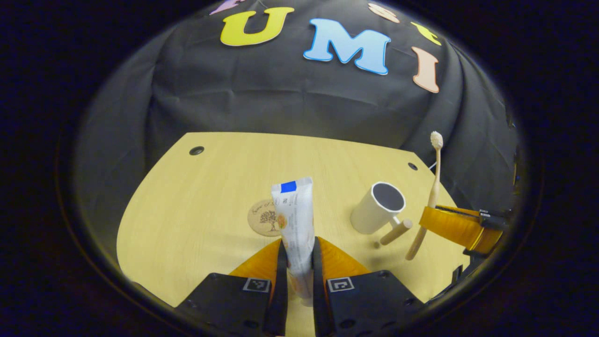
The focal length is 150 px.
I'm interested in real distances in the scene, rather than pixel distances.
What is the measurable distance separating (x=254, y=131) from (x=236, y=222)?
0.604m

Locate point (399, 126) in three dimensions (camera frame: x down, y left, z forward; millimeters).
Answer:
(-312, -590, 711)

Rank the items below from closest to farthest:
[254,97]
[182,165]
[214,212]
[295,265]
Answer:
[295,265], [214,212], [182,165], [254,97]

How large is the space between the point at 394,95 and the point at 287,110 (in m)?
0.592

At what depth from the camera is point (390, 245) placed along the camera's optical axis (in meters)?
0.261

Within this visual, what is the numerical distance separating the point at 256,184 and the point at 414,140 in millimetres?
999

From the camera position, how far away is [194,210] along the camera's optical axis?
282 mm

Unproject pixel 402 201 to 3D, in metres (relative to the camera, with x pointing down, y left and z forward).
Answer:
(0.066, -0.200, 0.238)

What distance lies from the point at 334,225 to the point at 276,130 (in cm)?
62.3

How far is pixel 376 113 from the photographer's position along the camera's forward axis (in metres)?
0.673

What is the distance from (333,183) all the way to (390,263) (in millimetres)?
294

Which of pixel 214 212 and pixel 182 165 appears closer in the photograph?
pixel 214 212

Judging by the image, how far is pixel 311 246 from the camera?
114mm

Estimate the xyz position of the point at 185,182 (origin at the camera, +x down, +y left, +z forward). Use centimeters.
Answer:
(3.6, 34.6, 35.2)

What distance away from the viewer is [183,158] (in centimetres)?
43.7

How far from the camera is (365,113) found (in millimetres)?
677

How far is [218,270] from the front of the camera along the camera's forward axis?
7.12 inches

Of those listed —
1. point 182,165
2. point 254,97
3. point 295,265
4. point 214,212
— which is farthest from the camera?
point 254,97

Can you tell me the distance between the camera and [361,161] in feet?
1.808

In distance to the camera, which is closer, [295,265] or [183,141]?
[295,265]

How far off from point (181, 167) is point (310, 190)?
1.679 ft

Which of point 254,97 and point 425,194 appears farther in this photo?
point 254,97

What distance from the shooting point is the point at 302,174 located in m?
0.447
